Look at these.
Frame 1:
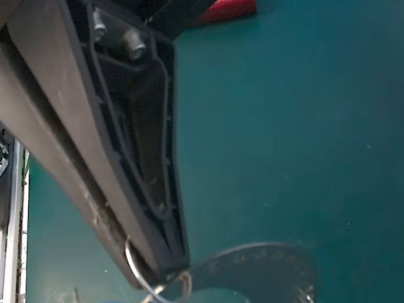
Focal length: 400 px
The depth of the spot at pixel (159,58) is 15cm.
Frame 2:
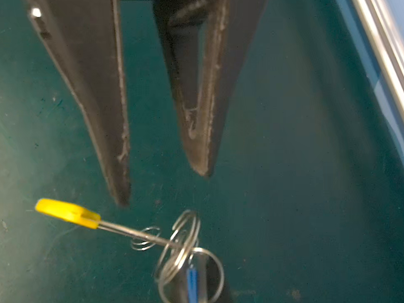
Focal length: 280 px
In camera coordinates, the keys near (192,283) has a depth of 9cm.
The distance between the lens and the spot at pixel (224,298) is 8cm.
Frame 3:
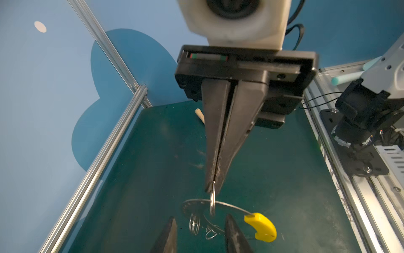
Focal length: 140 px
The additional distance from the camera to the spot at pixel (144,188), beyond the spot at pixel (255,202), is 12cm.
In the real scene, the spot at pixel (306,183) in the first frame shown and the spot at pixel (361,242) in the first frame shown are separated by 6cm, point to point.
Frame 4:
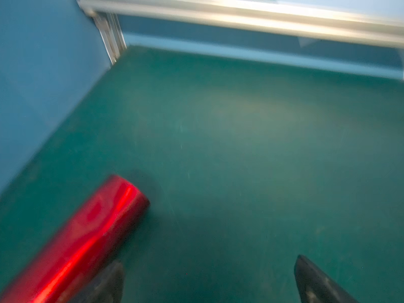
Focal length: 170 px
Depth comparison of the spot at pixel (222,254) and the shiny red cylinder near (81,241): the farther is the spot at pixel (222,254).
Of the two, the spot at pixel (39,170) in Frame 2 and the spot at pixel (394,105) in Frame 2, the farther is the spot at pixel (394,105) in Frame 2.
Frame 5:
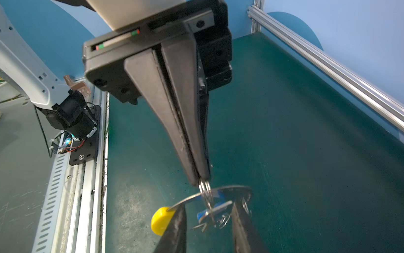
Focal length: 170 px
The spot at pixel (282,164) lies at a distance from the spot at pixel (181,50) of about 39cm.
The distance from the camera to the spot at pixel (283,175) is 39cm.
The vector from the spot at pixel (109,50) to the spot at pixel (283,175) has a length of 41cm.
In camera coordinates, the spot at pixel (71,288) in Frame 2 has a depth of 31cm.
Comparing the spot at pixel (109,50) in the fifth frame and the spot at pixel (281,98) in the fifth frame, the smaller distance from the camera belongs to the spot at pixel (109,50) in the fifth frame.
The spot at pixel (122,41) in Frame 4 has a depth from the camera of 41cm.
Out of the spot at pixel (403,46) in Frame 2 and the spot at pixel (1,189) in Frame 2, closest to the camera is the spot at pixel (1,189) in Frame 2.
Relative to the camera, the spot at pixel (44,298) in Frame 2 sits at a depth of 30cm.
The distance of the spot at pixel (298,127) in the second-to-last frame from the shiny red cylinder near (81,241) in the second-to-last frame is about 30cm.
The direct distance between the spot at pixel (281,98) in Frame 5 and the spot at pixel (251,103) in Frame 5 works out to 10cm.
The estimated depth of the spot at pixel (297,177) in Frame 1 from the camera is 43cm.
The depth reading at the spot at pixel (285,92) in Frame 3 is 11cm.
